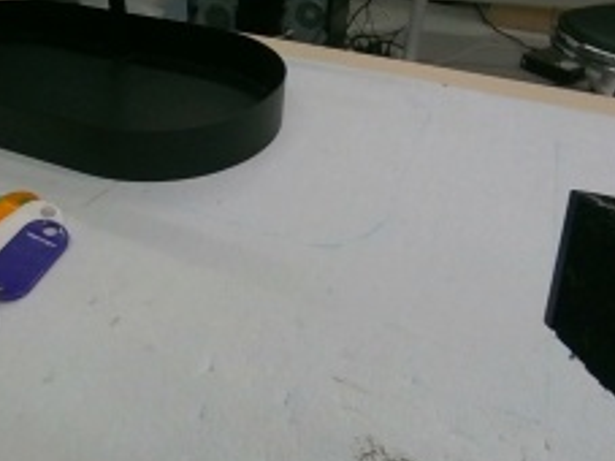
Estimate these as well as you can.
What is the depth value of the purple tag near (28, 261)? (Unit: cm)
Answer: 23 cm
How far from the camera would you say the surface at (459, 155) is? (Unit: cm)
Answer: 34 cm
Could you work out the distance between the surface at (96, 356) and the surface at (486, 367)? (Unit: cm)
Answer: 14 cm
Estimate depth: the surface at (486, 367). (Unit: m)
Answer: 0.22 m
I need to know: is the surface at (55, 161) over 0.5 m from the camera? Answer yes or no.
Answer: No
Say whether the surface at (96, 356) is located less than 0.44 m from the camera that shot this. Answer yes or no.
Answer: Yes
